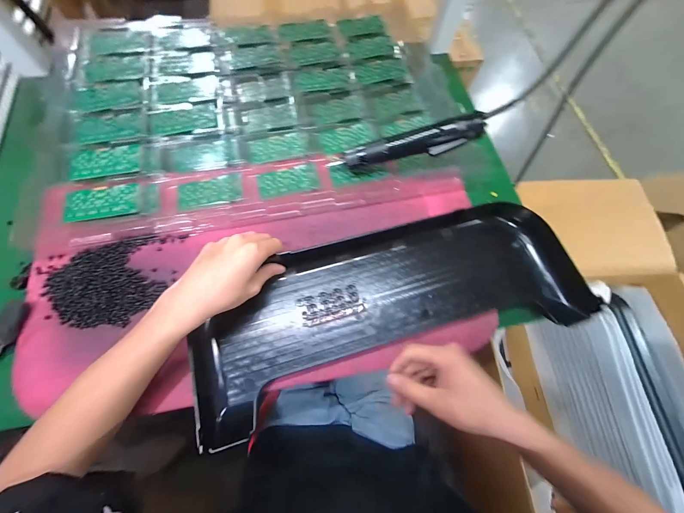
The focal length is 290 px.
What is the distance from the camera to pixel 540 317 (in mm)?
398

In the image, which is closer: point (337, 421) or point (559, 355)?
point (337, 421)

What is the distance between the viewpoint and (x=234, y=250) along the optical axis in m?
0.312

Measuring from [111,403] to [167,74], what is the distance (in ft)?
1.695

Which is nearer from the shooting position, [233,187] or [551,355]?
[233,187]

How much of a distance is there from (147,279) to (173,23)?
1.805 ft

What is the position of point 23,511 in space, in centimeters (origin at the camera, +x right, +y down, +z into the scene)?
(-25.8, 20.7, 23.4)

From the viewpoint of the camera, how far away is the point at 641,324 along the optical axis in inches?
28.32

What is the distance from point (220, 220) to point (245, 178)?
0.083 metres

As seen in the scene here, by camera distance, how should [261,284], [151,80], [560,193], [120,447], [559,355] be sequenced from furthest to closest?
[560,193], [559,355], [120,447], [151,80], [261,284]

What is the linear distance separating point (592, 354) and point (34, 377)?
1060 millimetres

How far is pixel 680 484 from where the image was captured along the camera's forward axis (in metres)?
0.598

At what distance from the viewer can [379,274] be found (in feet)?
1.332

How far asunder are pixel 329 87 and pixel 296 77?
6.2 cm

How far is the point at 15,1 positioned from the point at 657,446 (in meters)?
1.453

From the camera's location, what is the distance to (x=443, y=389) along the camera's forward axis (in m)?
0.286

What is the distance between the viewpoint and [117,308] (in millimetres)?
360

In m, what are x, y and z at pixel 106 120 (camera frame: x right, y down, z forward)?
(-0.366, -0.211, 0.449)

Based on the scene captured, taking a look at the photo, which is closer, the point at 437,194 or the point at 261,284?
the point at 261,284

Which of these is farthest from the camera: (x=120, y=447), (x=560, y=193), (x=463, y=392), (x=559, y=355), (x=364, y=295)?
(x=560, y=193)

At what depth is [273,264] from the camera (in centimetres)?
36.9

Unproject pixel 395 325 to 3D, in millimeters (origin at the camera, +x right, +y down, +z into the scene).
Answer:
(70, 91, 377)

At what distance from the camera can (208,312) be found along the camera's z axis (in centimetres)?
29.8
